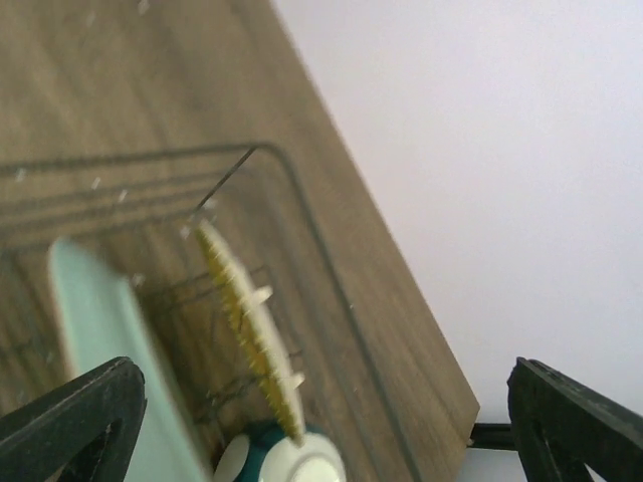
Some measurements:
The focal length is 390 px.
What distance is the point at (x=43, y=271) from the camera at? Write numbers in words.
Twenty-nine centimetres.
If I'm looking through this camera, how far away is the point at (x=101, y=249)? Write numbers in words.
Thirty-two centimetres.
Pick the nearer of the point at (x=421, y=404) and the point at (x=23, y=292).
The point at (x=23, y=292).
